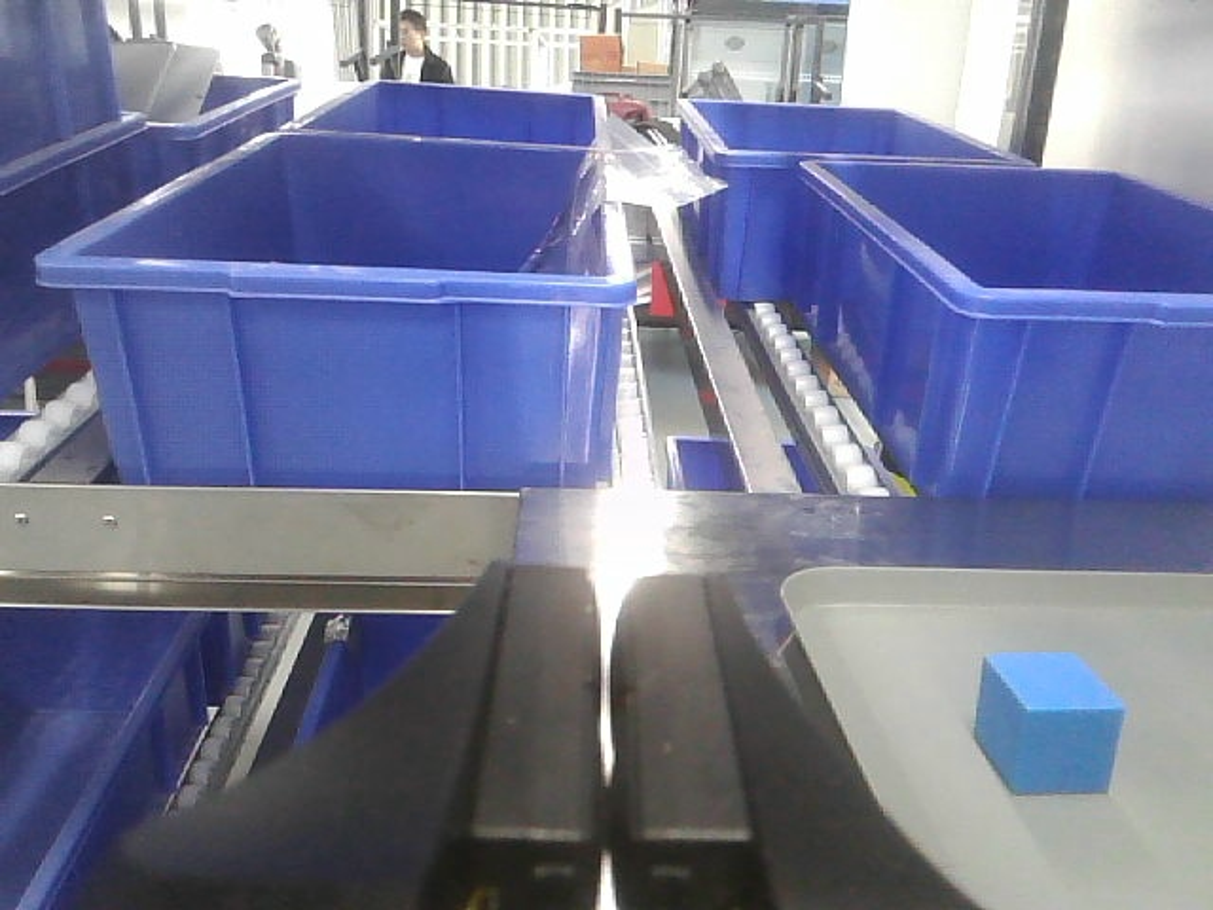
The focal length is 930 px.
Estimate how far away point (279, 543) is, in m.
0.614
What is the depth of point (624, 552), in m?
0.508
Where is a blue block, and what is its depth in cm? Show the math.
Position in the image: (1050, 719)
Edge pixels: (1049, 653), (1049, 793)
Size in pixels = 793 − 653 = 140 px
Physical size ≈ 4.9 cm
Depth = focal length × physical size / size in pixels = 930 × 4.9 / 140 = 32.5 cm
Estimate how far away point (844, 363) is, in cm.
83.8
